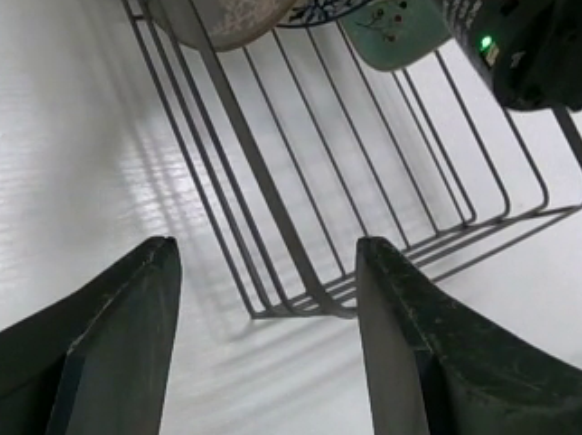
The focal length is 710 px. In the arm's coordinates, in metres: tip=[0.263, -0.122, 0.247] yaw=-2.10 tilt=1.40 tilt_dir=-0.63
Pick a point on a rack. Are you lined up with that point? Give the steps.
Rack: pixel (313, 152)
Going straight down, the gripper lands at: (24, 408)
Error right in the picture ~ 0.160 m
Error up in the picture ~ 0.180 m
Picture right, in the arm's axes = (cos(yaw), sin(yaw)) = (cos(-2.10), sin(-2.10)) = (-0.505, -0.863)
Picture up, in the arm's axes = (-sin(yaw), cos(yaw)) = (0.863, -0.505)
Move = error right * picture right + error up * picture up = 0.160 * (-0.505, -0.863) + 0.180 * (0.863, -0.505) = (0.075, -0.229) m
Goal = tip + move = (0.263, -0.122) + (0.075, -0.229) = (0.338, -0.351) m
Length of the move = sqrt(0.075**2 + (-0.229)**2) = 0.241 m
Lined up (within 0.02 m)? 0.241 >= 0.02, so no
